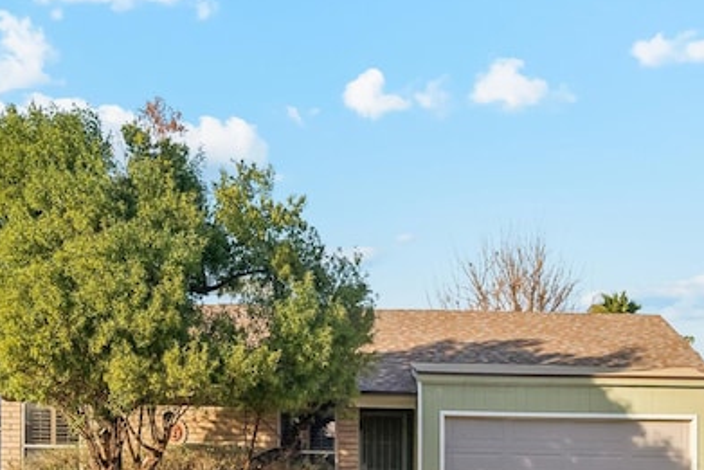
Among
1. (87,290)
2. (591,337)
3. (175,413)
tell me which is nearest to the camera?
(87,290)

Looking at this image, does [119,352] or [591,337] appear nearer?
[119,352]

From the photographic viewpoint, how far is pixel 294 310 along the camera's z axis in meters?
14.2

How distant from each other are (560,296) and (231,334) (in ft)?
80.1

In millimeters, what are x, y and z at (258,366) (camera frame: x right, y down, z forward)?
(-1116, 1567, 13693)

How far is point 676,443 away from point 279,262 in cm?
820

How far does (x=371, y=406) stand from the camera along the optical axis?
19.5m

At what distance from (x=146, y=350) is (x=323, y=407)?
3.52 meters

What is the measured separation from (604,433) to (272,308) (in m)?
7.16

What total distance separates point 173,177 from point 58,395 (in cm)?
308

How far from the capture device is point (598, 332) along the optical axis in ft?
72.8

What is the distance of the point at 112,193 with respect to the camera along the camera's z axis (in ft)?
46.5

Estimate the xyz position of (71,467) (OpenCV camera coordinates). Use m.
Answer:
(-4.63, 3.83, 18.91)

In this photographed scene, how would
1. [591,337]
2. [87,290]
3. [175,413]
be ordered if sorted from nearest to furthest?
[87,290] < [175,413] < [591,337]

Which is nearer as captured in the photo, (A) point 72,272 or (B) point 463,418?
(A) point 72,272

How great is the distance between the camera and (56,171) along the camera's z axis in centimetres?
1428

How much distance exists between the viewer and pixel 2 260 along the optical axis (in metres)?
13.8

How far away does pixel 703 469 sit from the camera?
1867cm

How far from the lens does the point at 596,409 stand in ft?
61.9

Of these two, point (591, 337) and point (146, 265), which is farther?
point (591, 337)

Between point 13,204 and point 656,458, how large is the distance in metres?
11.0

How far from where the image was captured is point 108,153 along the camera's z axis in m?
15.0

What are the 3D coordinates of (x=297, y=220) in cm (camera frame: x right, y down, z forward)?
(-71, -19, 1515)
